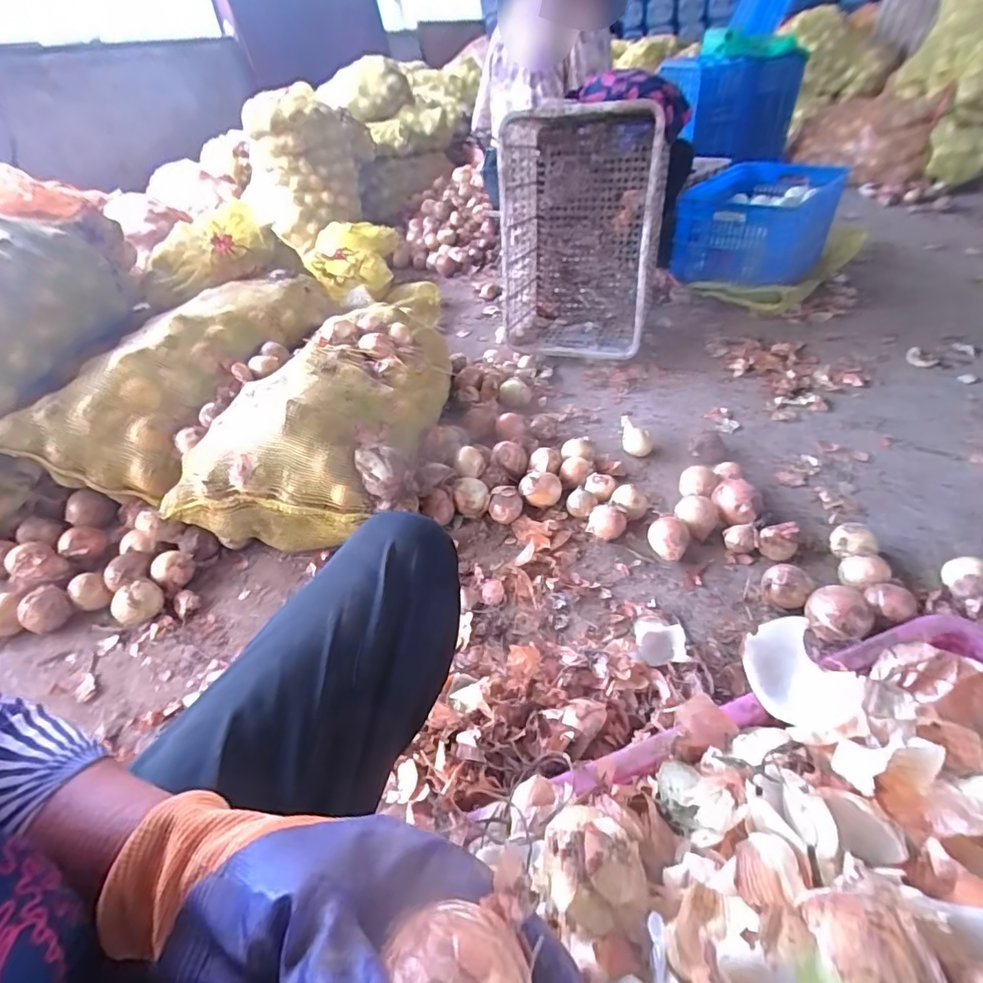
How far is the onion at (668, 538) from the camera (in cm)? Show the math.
Edge pixels: (668, 515), (668, 562)
Actual size ≈ 7.8 cm
Apparent size = 562 - 515 = 47 px
Focal length ≈ 510 px
Distance = focal length × actual size / apparent size = 510 × 7.8 / 47 = 84.6 cm
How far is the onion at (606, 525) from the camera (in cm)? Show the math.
Edge pixels: (587, 523), (627, 523)
Actual size ≈ 7.1 cm
Apparent size = 627 - 587 = 40 px
Distance = focal length × actual size / apparent size = 510 × 7.1 / 40 = 90.5 cm
